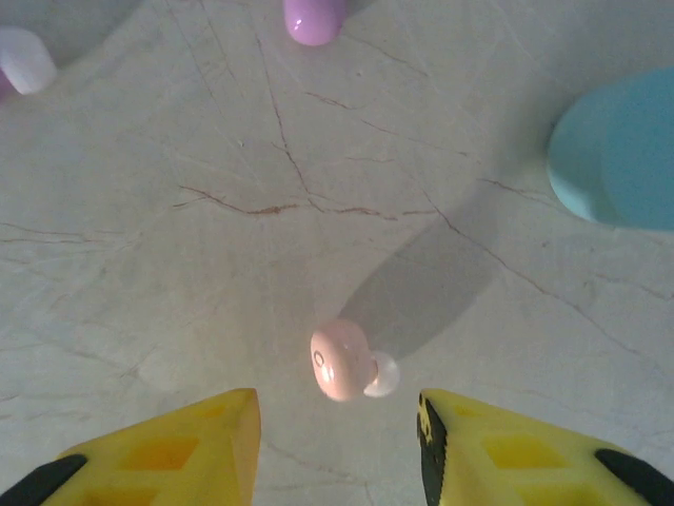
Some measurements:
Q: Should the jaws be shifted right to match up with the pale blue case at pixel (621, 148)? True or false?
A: True.
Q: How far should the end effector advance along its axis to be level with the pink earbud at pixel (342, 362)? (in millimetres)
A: 18 millimetres.
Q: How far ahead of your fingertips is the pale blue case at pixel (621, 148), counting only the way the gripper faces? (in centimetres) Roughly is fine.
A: 3 centimetres along the approach axis.
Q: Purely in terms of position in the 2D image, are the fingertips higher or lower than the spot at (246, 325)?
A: The fingertips are lower in the 2D image.
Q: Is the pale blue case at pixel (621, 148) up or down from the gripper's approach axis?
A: Move up.
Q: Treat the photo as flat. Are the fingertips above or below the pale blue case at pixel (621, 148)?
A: The fingertips appear below the pale blue case at pixel (621, 148) in the photo.
